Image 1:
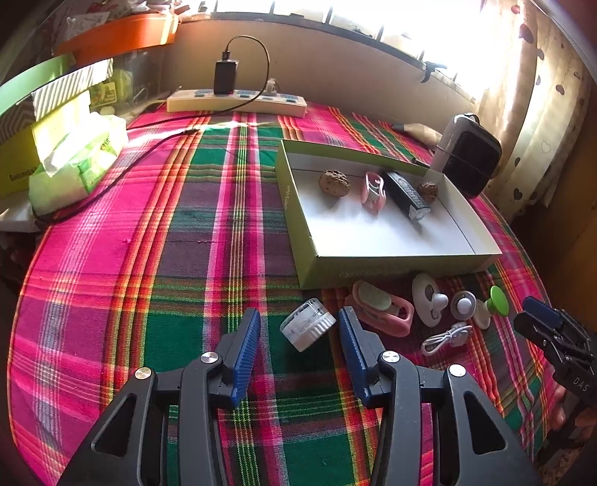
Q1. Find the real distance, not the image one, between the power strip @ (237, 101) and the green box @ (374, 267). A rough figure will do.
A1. 0.36m

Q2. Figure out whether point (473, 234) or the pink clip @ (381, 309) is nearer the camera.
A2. The pink clip @ (381, 309)

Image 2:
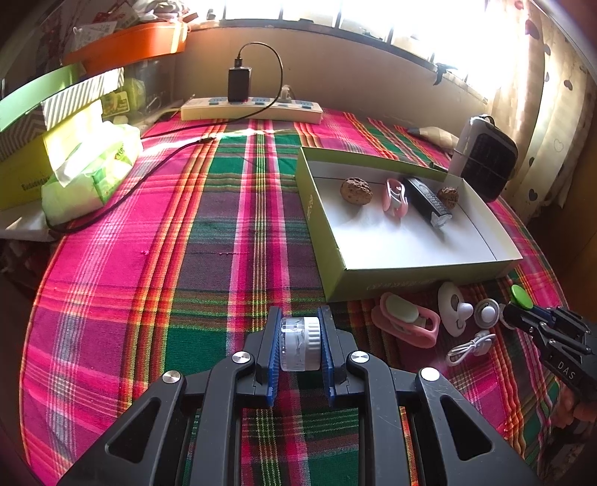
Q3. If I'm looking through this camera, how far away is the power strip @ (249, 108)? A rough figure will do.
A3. 0.33m

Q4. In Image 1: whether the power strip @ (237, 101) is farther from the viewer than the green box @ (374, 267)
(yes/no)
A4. Yes

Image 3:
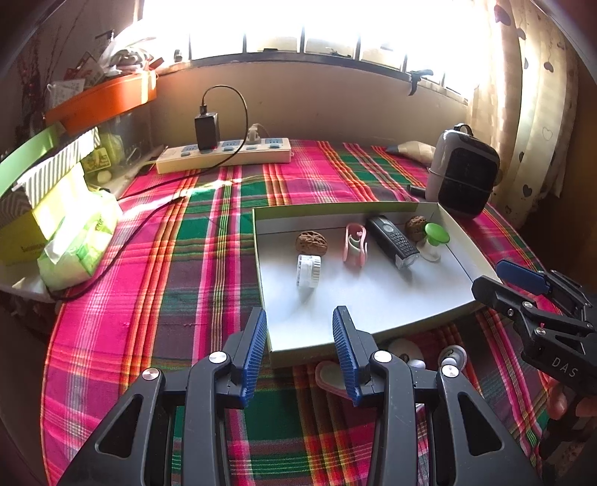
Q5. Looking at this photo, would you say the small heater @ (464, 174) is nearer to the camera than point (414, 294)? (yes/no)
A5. No

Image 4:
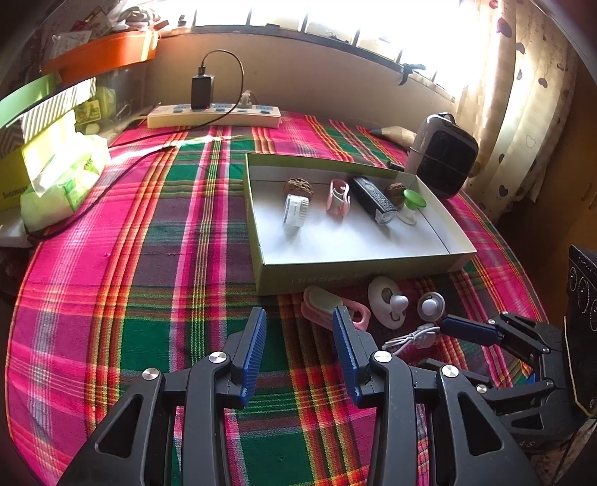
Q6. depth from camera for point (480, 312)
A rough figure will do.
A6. 0.20m

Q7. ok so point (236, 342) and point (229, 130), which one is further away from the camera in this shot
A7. Point (229, 130)

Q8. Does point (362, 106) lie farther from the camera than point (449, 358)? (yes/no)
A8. Yes

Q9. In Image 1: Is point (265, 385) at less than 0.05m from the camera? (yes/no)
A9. No

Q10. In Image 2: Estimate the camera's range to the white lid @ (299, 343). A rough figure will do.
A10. 0.10m

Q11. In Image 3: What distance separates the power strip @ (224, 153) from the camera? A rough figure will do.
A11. 0.36m

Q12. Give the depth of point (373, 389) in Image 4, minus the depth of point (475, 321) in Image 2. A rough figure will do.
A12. -0.08m

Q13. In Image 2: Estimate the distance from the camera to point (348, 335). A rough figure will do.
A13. 0.09m

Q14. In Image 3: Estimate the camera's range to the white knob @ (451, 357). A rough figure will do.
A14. 0.14m

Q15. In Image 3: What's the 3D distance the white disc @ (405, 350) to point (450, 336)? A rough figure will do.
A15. 0.07m

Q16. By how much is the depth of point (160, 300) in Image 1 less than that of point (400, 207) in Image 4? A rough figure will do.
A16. 0.15m

